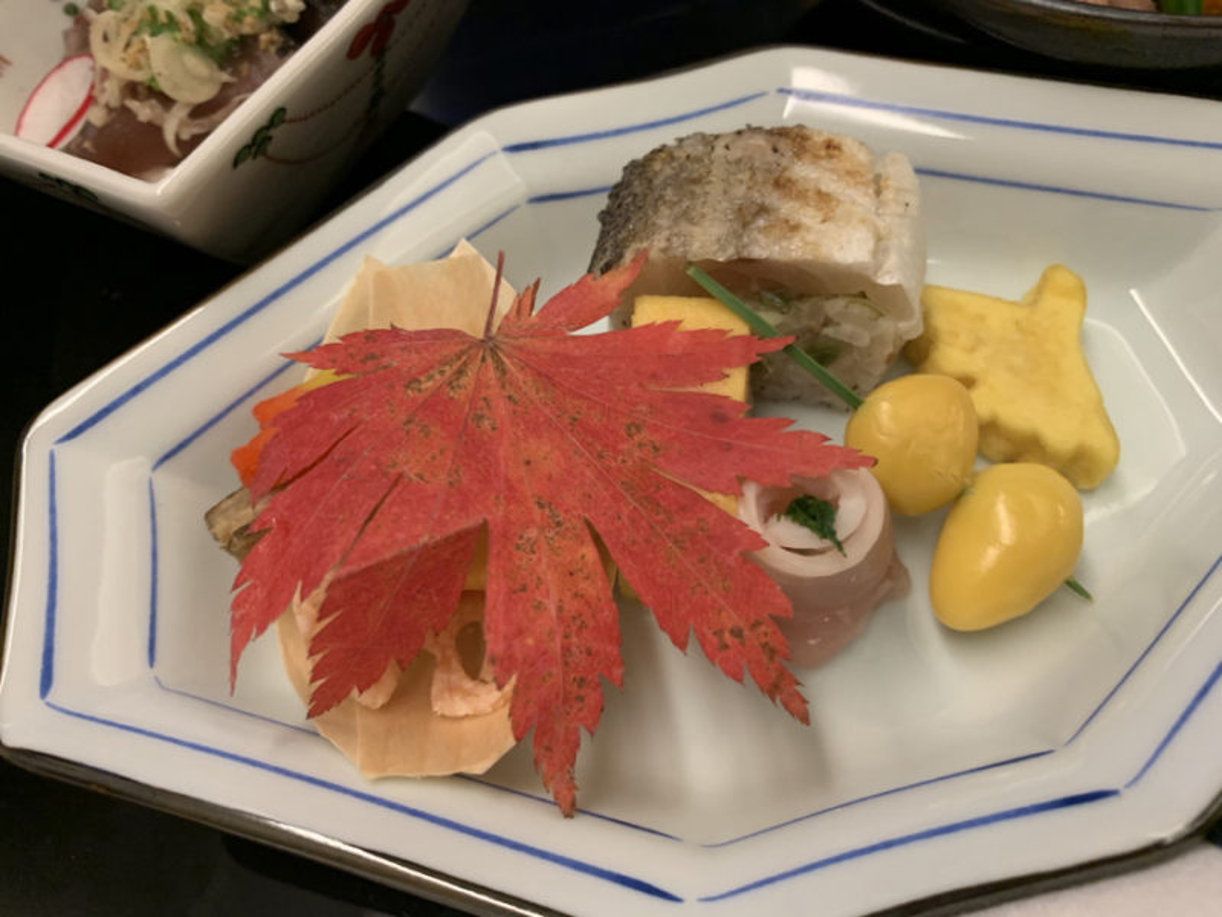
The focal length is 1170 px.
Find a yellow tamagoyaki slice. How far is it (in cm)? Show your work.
Location: (1024, 373)
Endpoints: (940, 286), (1106, 476)
Size in pixels = sqrt((1106 - 940)^2 + (476 - 286)^2) = 252 px
Actual size ≈ 3.3 cm
Distance = focal length * actual size / size in pixels = 1170 * 3.3 / 252 = 15.3 cm
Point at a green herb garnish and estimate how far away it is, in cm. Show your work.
Location: (772, 332)
Endpoints: (688, 266), (860, 405)
Size in pixels = sqrt((860 - 688)^2 + (405 - 266)^2) = 221 px
Actual size ≈ 2.7 cm
Distance = focal length * actual size / size in pixels = 1170 * 2.7 / 221 = 14.3 cm
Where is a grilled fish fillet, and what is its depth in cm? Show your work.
Location: (782, 242)
Endpoints: (620, 178), (917, 297)
Size in pixels = sqrt((917 - 620)^2 + (297 - 178)^2) = 320 px
Actual size ≈ 4.0 cm
Distance = focal length * actual size / size in pixels = 1170 * 4.0 / 320 = 14.6 cm
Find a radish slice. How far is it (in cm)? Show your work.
Location: (58, 103)
Endpoints: (32, 139), (90, 57)
Size in pixels = sqrt((90 - 32)^2 + (139 - 57)^2) = 100 px
Actual size ≈ 1.4 cm
Distance = focal length * actual size / size in pixels = 1170 * 1.4 / 100 = 16.4 cm
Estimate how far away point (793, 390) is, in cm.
16.2
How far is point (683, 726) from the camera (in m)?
0.15
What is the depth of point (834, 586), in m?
0.14
